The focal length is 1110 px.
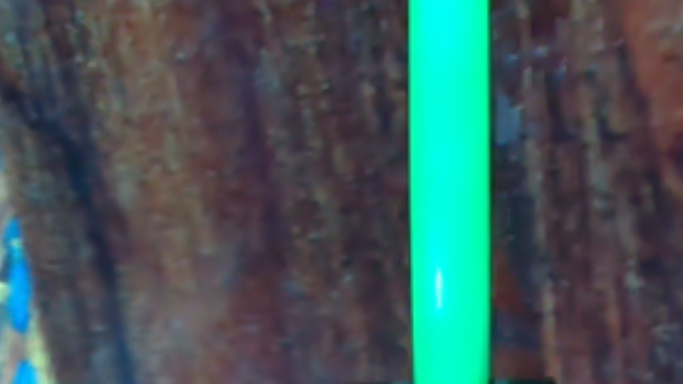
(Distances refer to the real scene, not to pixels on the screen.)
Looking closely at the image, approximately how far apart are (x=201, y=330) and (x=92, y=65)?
100mm

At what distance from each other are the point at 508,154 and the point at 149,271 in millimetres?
131

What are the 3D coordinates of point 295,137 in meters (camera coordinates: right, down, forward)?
(-0.015, -0.018, 0.378)

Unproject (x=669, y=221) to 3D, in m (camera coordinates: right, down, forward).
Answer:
(0.110, 0.010, 0.369)

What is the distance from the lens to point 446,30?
16.8 centimetres

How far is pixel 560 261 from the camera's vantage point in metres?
0.379

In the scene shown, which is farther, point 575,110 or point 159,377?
point 159,377

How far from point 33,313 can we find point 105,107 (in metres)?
0.080

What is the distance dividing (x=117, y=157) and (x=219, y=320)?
0.067 metres

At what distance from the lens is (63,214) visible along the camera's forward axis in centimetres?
39.7

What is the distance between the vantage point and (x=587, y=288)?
38.1 centimetres

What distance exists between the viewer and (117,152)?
0.387 meters

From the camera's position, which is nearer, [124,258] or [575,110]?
[575,110]

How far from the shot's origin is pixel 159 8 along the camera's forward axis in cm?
36.9

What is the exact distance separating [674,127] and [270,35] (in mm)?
136

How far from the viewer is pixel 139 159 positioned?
387mm

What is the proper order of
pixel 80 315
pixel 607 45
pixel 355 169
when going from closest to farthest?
pixel 607 45 < pixel 355 169 < pixel 80 315

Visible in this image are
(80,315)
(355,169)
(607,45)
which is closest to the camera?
(607,45)

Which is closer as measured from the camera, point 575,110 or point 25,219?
point 575,110

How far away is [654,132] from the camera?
36.1cm

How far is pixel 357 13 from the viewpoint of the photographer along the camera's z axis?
1.187ft

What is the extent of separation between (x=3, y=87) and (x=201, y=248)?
0.085m

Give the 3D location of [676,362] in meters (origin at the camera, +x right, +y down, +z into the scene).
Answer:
(0.116, 0.060, 0.385)
